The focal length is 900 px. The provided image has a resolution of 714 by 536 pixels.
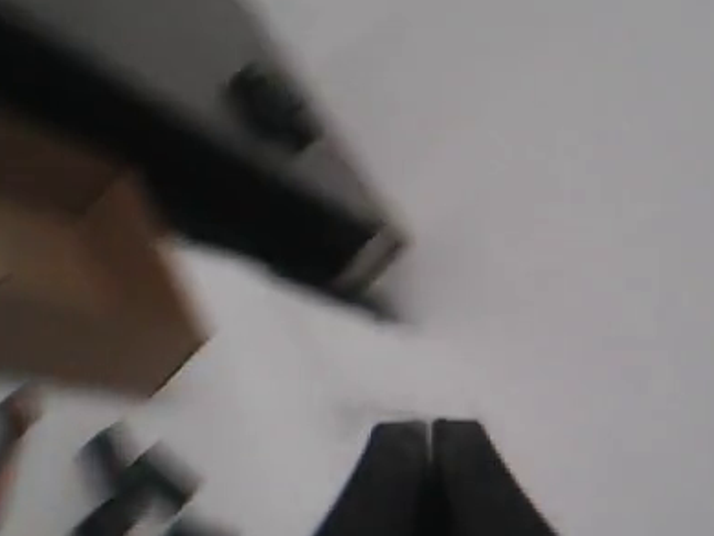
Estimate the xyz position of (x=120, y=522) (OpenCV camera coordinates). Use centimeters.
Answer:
(-11.4, 12.3, 45.7)

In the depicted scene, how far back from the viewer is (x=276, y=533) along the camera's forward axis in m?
0.553

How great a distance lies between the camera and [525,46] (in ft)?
3.304

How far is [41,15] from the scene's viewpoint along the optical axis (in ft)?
2.167

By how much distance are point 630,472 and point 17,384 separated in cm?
55.4

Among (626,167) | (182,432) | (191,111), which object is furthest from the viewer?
(626,167)

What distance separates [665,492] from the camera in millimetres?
794

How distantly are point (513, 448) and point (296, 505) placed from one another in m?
0.364

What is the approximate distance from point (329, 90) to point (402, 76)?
0.387 feet

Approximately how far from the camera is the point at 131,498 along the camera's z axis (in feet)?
1.538

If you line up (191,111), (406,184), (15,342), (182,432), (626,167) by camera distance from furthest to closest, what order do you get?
(406,184) > (626,167) > (191,111) > (182,432) > (15,342)

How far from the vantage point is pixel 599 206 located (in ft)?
2.967

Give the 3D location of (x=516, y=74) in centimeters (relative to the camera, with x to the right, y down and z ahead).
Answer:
(18.0, -21.9, 100.5)

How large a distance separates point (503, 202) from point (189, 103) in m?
0.369

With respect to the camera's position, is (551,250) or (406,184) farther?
(406,184)

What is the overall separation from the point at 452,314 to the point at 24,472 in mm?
601

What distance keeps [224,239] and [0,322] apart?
409mm

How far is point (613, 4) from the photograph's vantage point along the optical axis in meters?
0.949

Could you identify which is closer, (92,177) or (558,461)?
(92,177)

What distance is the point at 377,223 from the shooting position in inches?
38.07

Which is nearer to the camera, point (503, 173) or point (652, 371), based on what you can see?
point (652, 371)

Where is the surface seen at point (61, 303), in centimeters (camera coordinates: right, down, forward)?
(-14.3, 1.7, 45.3)

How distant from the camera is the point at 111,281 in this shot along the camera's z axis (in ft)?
2.005
